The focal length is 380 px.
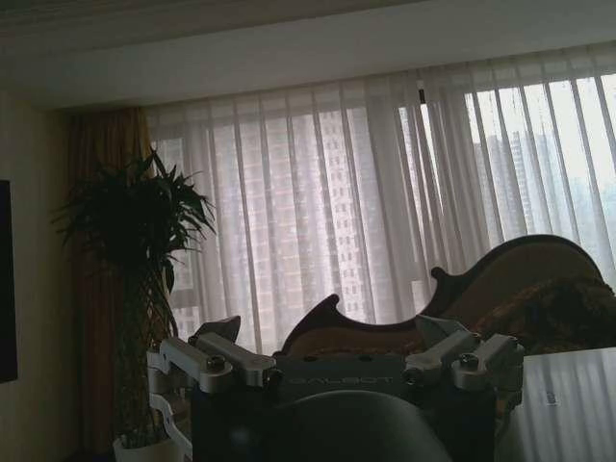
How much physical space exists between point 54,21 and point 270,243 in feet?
5.492

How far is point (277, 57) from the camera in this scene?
85.25 inches

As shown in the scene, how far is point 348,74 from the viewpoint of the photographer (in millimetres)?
2515

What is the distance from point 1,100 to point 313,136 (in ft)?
5.991

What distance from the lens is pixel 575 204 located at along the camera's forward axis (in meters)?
2.530

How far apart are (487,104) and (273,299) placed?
2024 mm

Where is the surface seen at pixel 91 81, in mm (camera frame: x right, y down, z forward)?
(-1255, -890, 2170)

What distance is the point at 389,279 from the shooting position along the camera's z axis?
2.543m

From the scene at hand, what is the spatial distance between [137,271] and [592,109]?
308.7 centimetres

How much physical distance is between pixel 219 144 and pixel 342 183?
91.1 centimetres

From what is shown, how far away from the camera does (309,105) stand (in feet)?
8.808

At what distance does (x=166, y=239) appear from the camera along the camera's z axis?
6.303 ft

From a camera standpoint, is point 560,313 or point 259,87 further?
point 259,87

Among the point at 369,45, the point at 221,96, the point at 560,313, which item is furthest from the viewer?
the point at 221,96

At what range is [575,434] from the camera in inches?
16.20

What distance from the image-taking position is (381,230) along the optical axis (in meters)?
2.581

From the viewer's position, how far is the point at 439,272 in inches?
77.51

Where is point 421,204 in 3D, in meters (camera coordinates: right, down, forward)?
(0.765, -0.211, 2.590)

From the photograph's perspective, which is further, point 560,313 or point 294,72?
point 294,72

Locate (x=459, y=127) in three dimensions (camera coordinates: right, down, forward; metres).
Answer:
(1.057, -0.758, 2.653)

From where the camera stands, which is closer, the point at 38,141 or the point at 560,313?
the point at 560,313

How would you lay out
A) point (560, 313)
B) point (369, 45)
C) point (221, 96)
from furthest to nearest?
point (221, 96), point (369, 45), point (560, 313)

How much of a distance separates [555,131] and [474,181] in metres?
0.664
